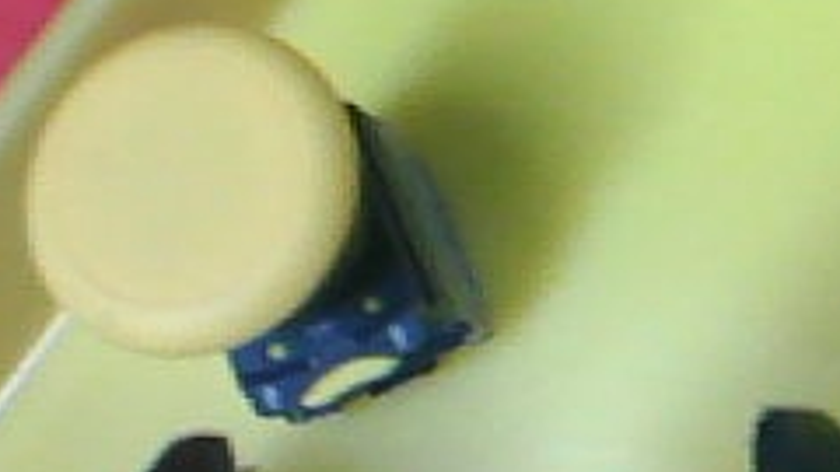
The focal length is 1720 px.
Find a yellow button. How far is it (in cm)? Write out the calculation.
Pixel: (194, 183)
Opposite edges: (96, 327), (290, 50)
Apparent span = sqrt((290 - 96)^2 + (327 - 50)^2) = 338 px
Actual span ≈ 3.8 cm
Depth = focal length * actual span / apparent span = 1720 * 3.8 / 338 = 19.3 cm
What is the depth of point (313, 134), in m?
0.193
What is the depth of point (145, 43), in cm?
20.0
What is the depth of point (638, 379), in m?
0.251
